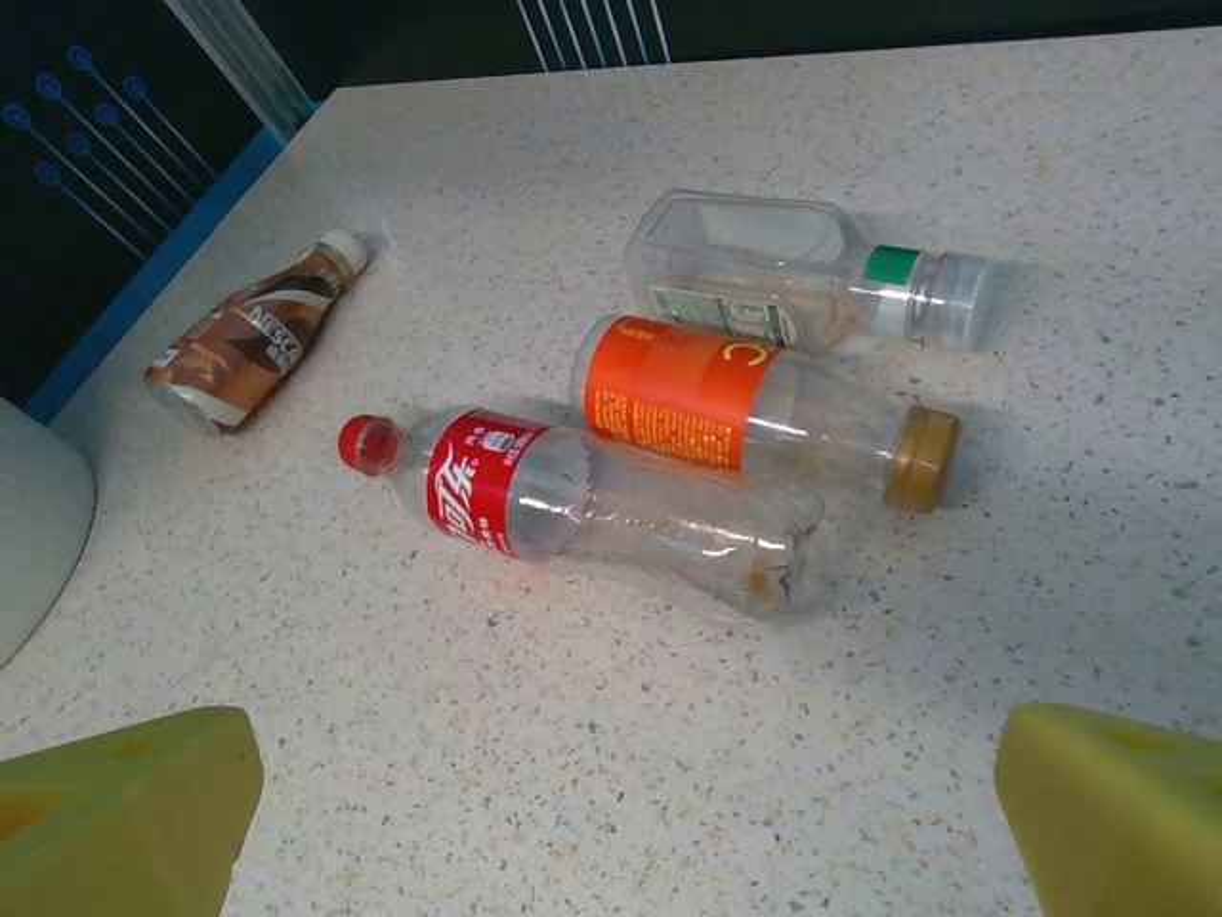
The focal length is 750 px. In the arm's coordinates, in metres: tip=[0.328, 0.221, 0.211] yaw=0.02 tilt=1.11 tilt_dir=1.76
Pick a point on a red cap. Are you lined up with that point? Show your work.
Red cap: pixel (371, 446)
Going straight down, the gripper lands at: (813, 899)
Gap right in the image: about -0.183 m
Gap up in the image: about 0.202 m
Image right, in the arm's axes = (cos(yaw), sin(yaw)) = (cos(0.02), sin(0.02)) = (1.000, 0.020)
Image up, in the arm's axes = (-sin(yaw), cos(yaw)) = (-0.020, 1.000)
Move = gap right * image right + gap up * image up = -0.183 * (1.000, 0.020) + 0.202 * (-0.020, 1.000) = (-0.187, 0.198) m
New position = tip + move = (0.328, 0.221) + (-0.187, 0.198) = (0.141, 0.419) m
Length of the move = sqrt((-0.187)^2 + 0.198^2) = 0.272 m
Lined up (within 0.02 m)? 0.272 >= 0.02, so no
